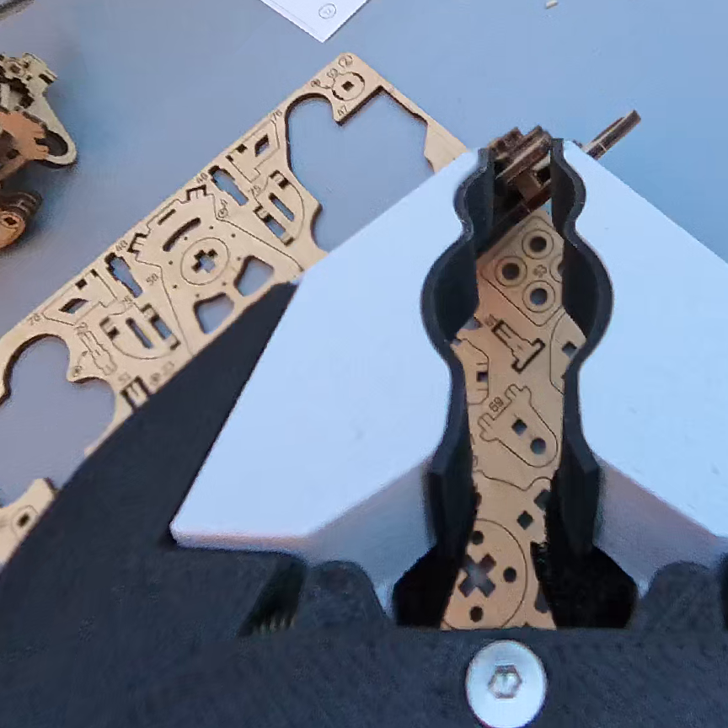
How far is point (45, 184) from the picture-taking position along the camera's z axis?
251 millimetres

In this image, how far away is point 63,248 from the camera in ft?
0.795

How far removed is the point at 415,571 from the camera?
0.592ft

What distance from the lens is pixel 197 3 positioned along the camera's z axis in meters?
0.252

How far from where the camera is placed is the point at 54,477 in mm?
223

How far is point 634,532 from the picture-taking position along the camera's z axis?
0.069 meters

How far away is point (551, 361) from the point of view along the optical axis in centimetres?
17.9

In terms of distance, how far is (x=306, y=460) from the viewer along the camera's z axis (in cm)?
7.9

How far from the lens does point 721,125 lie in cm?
17.6
